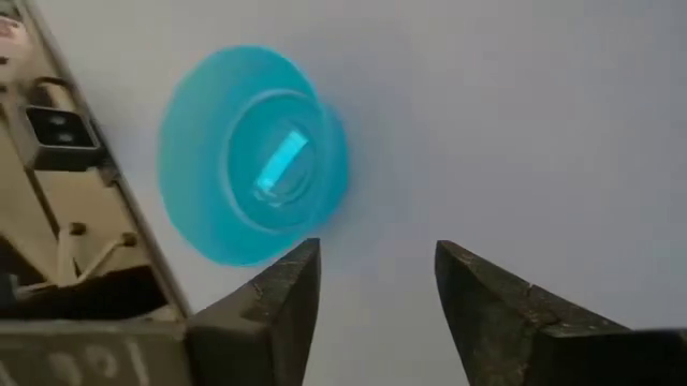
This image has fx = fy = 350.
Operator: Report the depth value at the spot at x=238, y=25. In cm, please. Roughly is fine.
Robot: 24 centimeters.
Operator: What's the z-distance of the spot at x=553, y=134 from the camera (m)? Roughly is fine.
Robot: 0.16 meters.
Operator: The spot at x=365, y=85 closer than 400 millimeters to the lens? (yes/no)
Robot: Yes.
